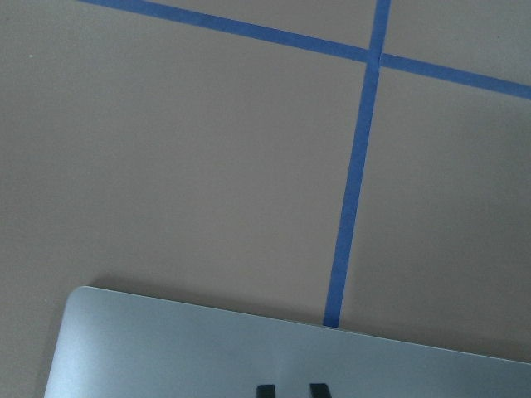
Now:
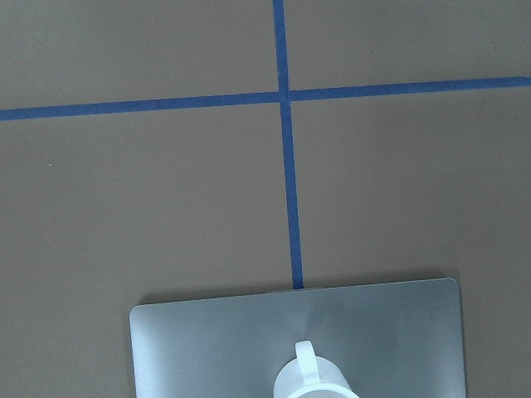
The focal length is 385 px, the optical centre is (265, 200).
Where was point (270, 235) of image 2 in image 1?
[308, 237]
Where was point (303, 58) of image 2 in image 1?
[409, 18]
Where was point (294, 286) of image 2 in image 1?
[326, 322]
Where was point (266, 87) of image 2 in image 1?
[353, 39]
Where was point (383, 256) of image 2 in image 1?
[461, 311]
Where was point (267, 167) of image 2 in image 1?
[328, 142]
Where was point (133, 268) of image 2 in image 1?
[98, 230]
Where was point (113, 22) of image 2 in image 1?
out of view
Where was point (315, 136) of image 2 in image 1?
[403, 120]
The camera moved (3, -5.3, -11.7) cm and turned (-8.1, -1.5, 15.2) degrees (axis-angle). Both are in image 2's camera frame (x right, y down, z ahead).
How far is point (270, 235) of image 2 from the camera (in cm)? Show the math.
In image 1: (308, 237)
Lens distortion: small
Corrected for the turn = (308, 237) rotated by (8.1, 1.5, -15.2) degrees = (319, 169)
Shift in y = 169 - 235 = -66 px
Pixels from centre = 169 - 200 = -31 px
Depth = (focal length * move down - pixels from centre * move ahead) / shift = (385 * (-5.3) - (-31) * (-11.7)) / (-66) = (-2040.5 - 362.7) / (-66) = -2403.2 / (-66) = 36.4 cm
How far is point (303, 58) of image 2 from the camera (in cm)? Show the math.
In image 1: (409, 18)
Lens distortion: small
Corrected for the turn = (409, 18) rotated by (8.1, 1.5, -15.2) degrees = (368, -93)
Shift in y = -93 - 58 = -151 px
Pixels from centre = -93 - 200 = -293 px
Depth = (focal length * move down - pixels from centre * move ahead) / shift = (385 * (-5.3) - (-293) * (-11.7)) / (-151) = (-2040.5 - 3428.1) / (-151) = -5468.6 / (-151) = 36.2 cm
